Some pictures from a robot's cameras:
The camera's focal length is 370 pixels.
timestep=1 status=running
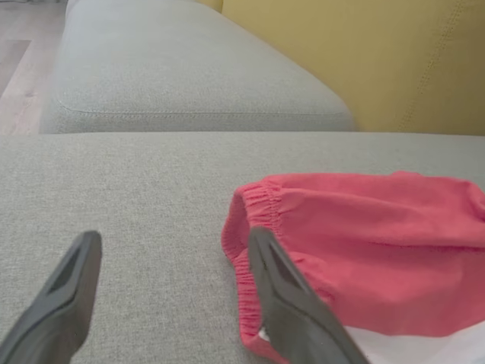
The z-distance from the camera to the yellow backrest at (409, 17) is 686 millimeters.
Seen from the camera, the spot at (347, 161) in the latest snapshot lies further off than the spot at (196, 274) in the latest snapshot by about 186 millimeters.
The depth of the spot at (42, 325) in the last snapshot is 66 millimeters.
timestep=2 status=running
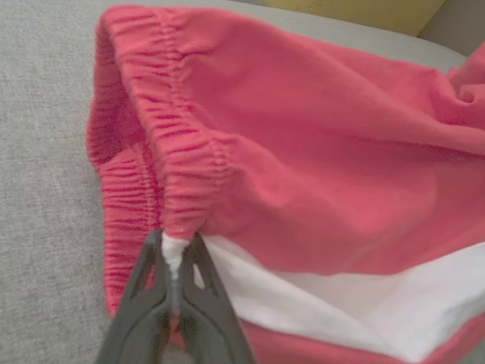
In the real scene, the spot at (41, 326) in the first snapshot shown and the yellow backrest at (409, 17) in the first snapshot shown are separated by 756 millimeters, point to point.
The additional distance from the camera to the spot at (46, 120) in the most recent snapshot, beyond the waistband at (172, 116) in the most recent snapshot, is 55 millimeters.
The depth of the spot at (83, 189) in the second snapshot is 141 millimeters.
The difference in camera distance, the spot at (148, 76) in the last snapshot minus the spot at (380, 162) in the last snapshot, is -56 millimeters.
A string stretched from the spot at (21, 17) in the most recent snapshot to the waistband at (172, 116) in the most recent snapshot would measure 175 millimeters.
